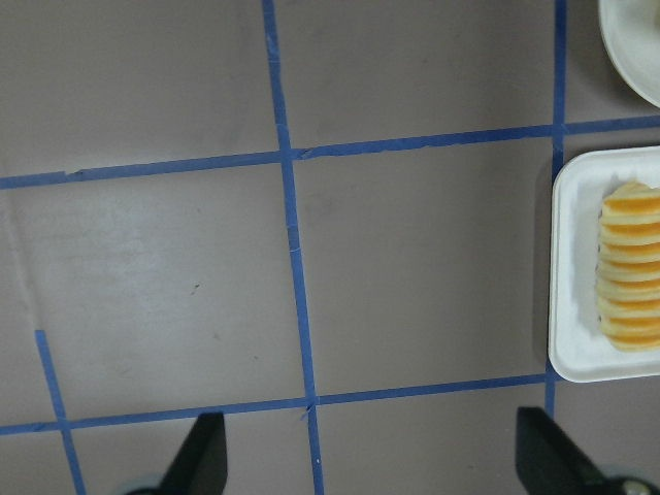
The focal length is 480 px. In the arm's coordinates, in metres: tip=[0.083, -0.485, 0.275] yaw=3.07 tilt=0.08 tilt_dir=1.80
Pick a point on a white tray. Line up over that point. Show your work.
White tray: pixel (583, 356)
Spot straight below the gripper: (338, 254)
Error right in the picture ≈ 0.236 m
Error up in the picture ≈ -0.108 m
Picture right, in the arm's axes = (cos(yaw), sin(yaw)) = (cos(3.07), sin(3.07)) = (-0.997, 0.072)
Picture up, in the arm's axes = (-sin(yaw), cos(yaw)) = (-0.072, -0.997)
Move = error right × picture right + error up × picture up = 0.236 × (-0.997, 0.072) + (-0.108) × (-0.072, -0.997) = (-0.228, 0.125) m
New position = tip + move = (0.083, -0.485) + (-0.228, 0.125) = (-0.145, -0.360) m
Length of the move = √((-0.228)² + 0.125²) = 0.260 m
Lined up before the move (within 0.02 m)? 0.260 ≥ 0.02, so no
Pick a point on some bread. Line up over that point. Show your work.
Bread: pixel (629, 250)
Spot straight below the gripper: (338, 254)
Error right in the picture ≈ 0.243 m
Error up in the picture ≈ 0.005 m
Picture right, in the arm's axes = (cos(yaw), sin(yaw)) = (cos(3.07), sin(3.07)) = (-0.997, 0.072)
Picture up, in the arm's axes = (-sin(yaw), cos(yaw)) = (-0.072, -0.997)
Move = error right × picture right + error up × picture up = 0.243 × (-0.997, 0.072) + 0.005 × (-0.072, -0.997) = (-0.243, 0.013) m
New position = tip + move = (0.083, -0.485) + (-0.243, 0.013) = (-0.160, -0.472) m
Length of the move = √((-0.243)² + 0.013²) = 0.243 m
Lined up before the move (within 0.02 m)? 0.243 ≥ 0.02, so no
